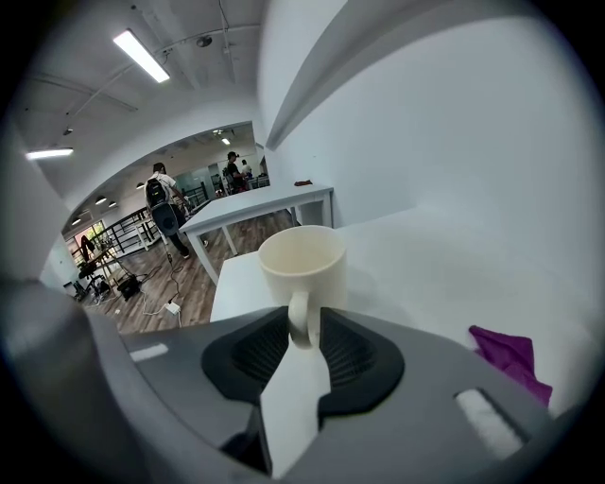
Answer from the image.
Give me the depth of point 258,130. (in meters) 2.51 meters or so.
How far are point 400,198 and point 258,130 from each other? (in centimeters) My estimate is 322 centimeters.
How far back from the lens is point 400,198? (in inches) Close to 18 inches.
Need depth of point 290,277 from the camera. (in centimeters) 11 centimeters or so.
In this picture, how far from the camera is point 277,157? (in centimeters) Its depth is about 236 centimeters.
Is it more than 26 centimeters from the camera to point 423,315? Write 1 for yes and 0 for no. 0
